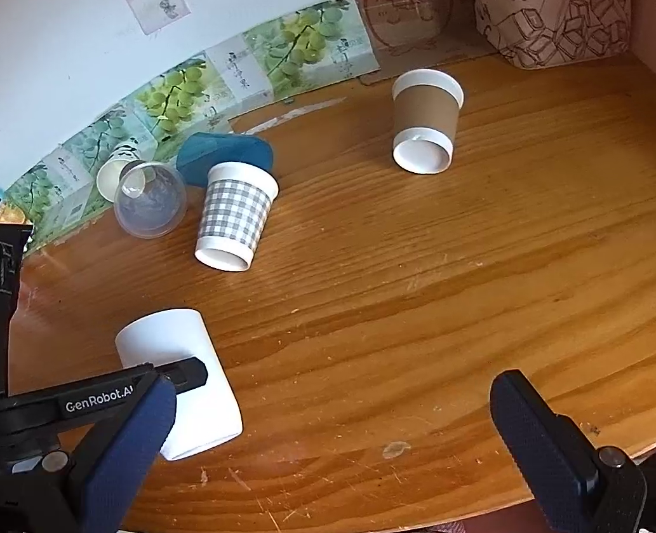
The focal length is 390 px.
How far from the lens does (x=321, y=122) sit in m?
0.448

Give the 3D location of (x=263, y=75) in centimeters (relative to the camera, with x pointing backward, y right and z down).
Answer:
(-51.2, -9.4, -27.4)

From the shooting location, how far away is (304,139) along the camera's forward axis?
0.441 metres

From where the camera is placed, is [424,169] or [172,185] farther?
[172,185]

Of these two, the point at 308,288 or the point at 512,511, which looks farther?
the point at 512,511

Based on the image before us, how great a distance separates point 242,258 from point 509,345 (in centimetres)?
22.9

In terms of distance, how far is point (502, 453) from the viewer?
21.4 cm

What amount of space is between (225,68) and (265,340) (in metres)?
0.394

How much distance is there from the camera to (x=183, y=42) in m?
0.448

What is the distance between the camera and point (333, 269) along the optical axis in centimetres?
33.3

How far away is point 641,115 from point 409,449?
405mm

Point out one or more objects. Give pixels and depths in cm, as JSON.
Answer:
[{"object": "lettered storage basket", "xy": [550, 4], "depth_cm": 30.7}, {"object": "wooden desk", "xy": [456, 291], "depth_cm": 28.5}]

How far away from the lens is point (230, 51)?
471 mm

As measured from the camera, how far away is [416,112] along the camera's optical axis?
1.046ft

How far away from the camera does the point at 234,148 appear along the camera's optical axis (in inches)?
15.27

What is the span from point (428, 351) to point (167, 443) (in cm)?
18.5

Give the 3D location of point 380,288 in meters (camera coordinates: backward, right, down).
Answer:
(-0.308, 0.041, 0.017)

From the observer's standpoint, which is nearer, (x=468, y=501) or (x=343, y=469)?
(x=468, y=501)
